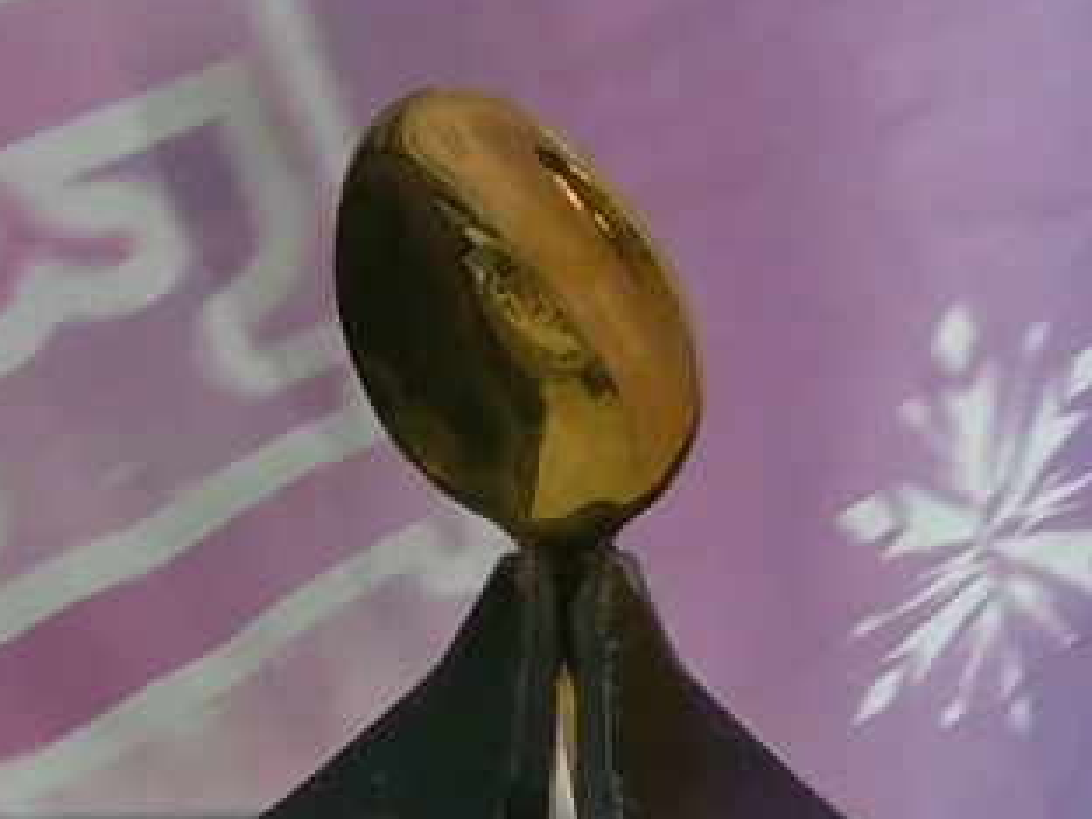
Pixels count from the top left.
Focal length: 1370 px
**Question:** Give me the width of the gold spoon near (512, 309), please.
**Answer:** 1.6 inches

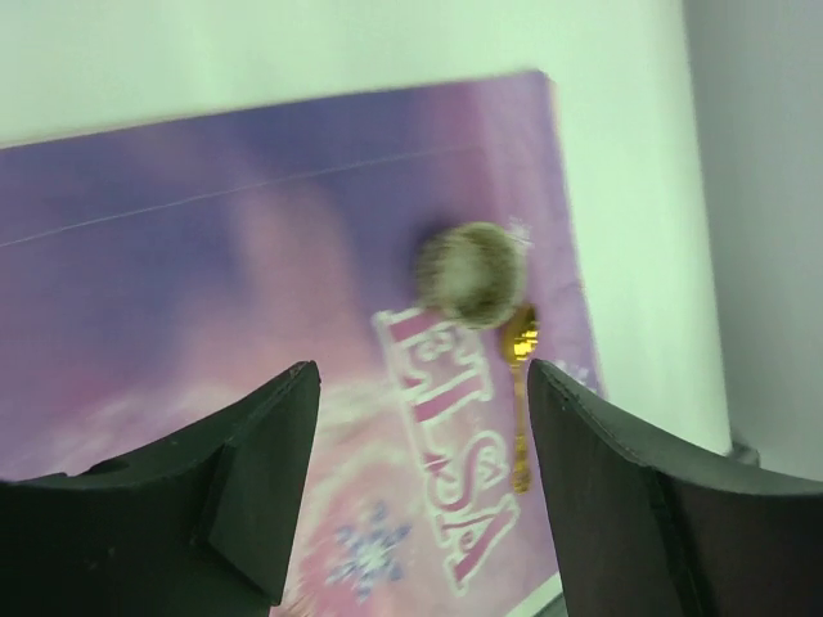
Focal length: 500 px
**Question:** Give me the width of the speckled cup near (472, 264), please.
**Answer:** 2.9 inches

